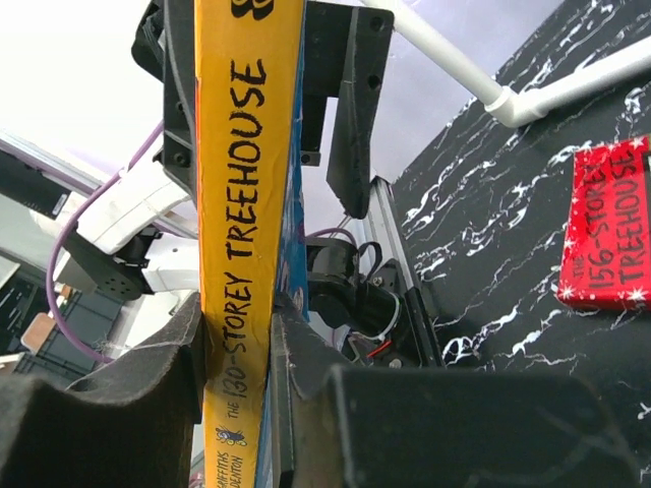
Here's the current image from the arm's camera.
Using column numbers that increase to the right, is the column of the yellow-spined book @ [248, 29] the smaller number compared with the red book @ [629, 234]?
Answer:
Yes
A mislabeled point sits on the yellow-spined book @ [248, 29] although it was supposed to mark the red book @ [629, 234]. Is the mistake an offset to the right or left?
Answer:
Left
If a depth map placed the yellow-spined book @ [248, 29] at the distance where the red book @ [629, 234] really is, would the mapped distance for the yellow-spined book @ [248, 29] be too high or too low?
Answer:
Too high
If the yellow-spined book @ [248, 29] is ranked as less distant from the camera than the red book @ [629, 234], is that ranking correct or wrong?
Answer:
Correct
Rejecting the object shown higher in the frame, which of the yellow-spined book @ [248, 29] or the red book @ [629, 234] would be chosen?
Answer:
The red book
